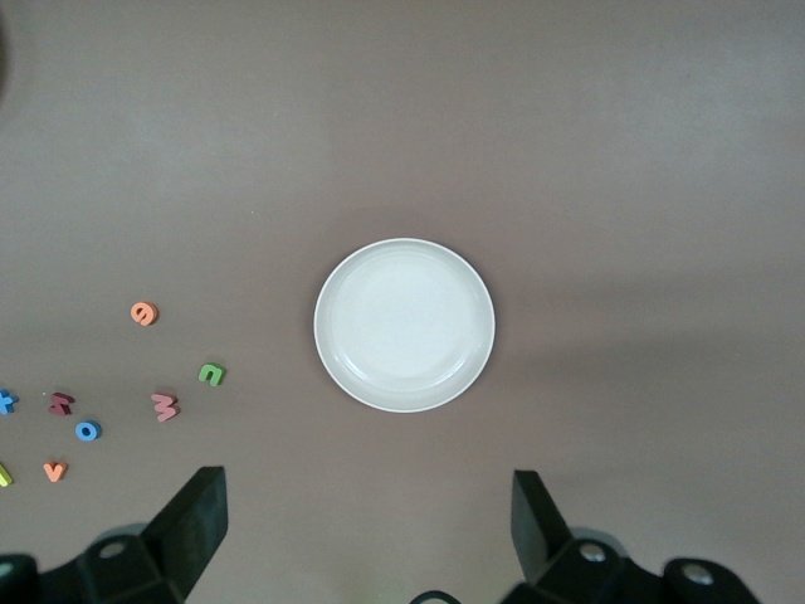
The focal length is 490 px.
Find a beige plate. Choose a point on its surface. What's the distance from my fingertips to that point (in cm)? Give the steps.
Where the fingertips would meet: at (373, 481), depth ≈ 16.4 cm
Beige plate: at (404, 326), depth ≈ 55.7 cm
Ahead = object depth - fingertip depth = 55.7 - 16.4 = 39.3 cm
Right of the fingertips ≈ 0.9 cm
Down from the fingertips ≈ -3.4 cm
Straight-line distance = √(ahead² + right² + down²) = √(39.3² + 0.9² + (-3.4)²) = 39.5 cm
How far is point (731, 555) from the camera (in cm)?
61.9
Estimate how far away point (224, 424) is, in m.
0.59
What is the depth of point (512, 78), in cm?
50.3
